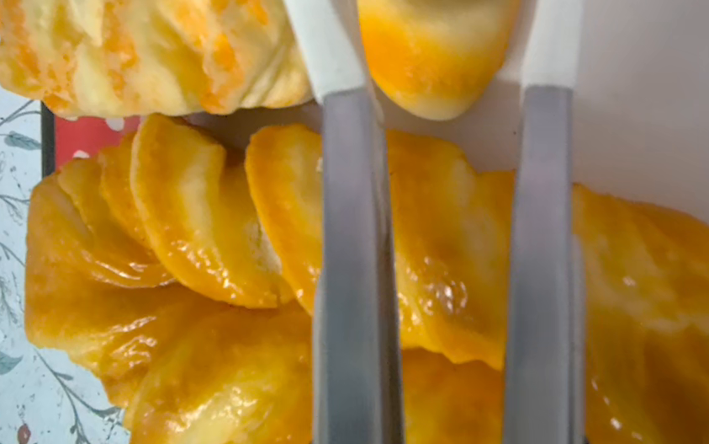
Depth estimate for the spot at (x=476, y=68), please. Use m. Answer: about 0.120 meters
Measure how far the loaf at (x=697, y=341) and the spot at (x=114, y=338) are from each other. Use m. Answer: about 0.148 meters
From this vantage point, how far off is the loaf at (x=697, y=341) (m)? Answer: about 0.092 meters
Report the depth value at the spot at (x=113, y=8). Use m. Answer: about 0.145 meters
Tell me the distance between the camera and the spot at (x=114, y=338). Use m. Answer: about 0.175 meters
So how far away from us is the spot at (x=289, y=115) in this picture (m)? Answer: about 0.169 meters
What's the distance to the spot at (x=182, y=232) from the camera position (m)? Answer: about 0.155 meters
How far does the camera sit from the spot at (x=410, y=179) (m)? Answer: about 0.129 meters
